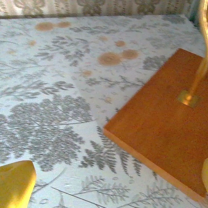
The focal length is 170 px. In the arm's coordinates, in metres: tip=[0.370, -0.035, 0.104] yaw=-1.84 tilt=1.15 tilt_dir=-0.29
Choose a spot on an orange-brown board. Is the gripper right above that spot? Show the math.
Orange-brown board: at (180, 125)
Going straight down, the gripper lands at: (115, 202)
Offset right in the image ~ 0.078 m
Offset up in the image ~ 0.075 m
Image right, in the arm's axes = (cos(yaw), sin(yaw)) = (cos(-1.84), sin(-1.84)) = (-0.266, -0.964)
Image up, in the arm's axes = (-sin(yaw), cos(yaw)) = (0.964, -0.266)
Move = offset right * image right + offset up * image up = 0.078 * (-0.266, -0.964) + 0.075 * (0.964, -0.266) = (0.052, -0.095) m
Target = tip + move = (0.370, -0.035) + (0.052, -0.095) = (0.422, -0.130) m
Length of the move = sqrt(0.052**2 + (-0.095)**2) = 0.108 m
Lined up (within 0.02 m)? 0.108 >= 0.02, so no
